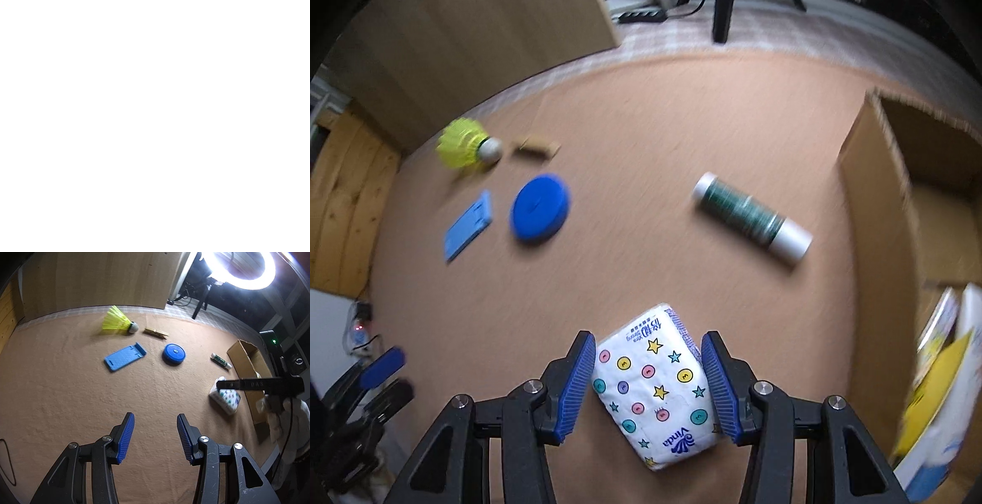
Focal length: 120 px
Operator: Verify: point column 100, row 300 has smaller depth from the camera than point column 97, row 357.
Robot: no
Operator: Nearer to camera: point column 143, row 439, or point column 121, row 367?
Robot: point column 143, row 439
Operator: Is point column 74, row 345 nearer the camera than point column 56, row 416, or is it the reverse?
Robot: point column 56, row 416
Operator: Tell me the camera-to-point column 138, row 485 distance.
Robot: approx. 133 mm
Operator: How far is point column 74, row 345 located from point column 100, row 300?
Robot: approx. 192 mm
